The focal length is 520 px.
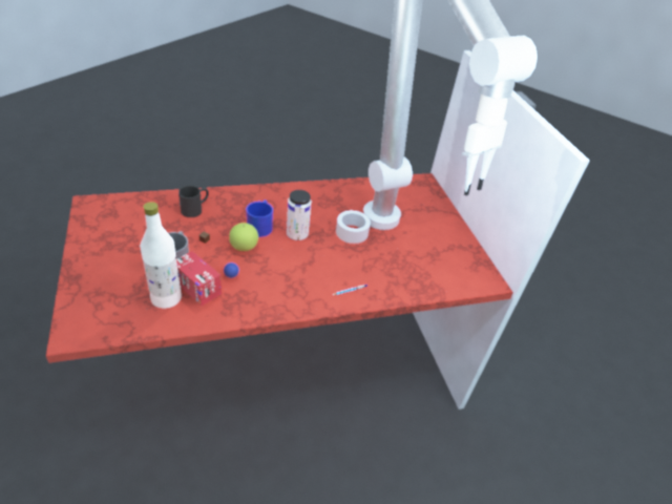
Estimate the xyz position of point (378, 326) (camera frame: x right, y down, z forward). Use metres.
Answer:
(0.179, 0.312, 2.172)

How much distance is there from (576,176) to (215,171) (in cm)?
208.2

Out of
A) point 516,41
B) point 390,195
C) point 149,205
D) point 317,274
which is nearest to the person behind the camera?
point 516,41

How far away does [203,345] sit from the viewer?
78.90 inches

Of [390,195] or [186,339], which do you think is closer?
[186,339]

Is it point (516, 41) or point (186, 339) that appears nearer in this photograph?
point (516, 41)

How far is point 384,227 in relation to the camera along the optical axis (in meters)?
1.644

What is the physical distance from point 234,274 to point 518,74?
85.4cm

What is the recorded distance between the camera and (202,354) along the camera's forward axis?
1.975 metres

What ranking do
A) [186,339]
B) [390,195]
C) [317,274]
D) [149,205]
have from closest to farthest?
[149,205] < [186,339] < [317,274] < [390,195]

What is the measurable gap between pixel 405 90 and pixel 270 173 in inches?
63.45

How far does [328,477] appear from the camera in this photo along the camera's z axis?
1.677 m

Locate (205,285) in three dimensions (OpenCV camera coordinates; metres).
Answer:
(-0.332, 0.084, 1.308)

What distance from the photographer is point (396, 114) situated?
1439 millimetres

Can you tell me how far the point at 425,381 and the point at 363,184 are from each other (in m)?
0.797

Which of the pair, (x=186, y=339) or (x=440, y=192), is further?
(x=440, y=192)

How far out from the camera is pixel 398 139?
4.856 ft

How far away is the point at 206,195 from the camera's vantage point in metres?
1.634

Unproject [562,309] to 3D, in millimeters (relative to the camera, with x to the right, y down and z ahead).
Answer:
(1036, 262, 2360)

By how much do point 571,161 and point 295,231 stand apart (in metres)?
0.768

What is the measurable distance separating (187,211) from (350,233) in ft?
1.653

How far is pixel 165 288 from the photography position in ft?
4.201

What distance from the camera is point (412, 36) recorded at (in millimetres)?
1324
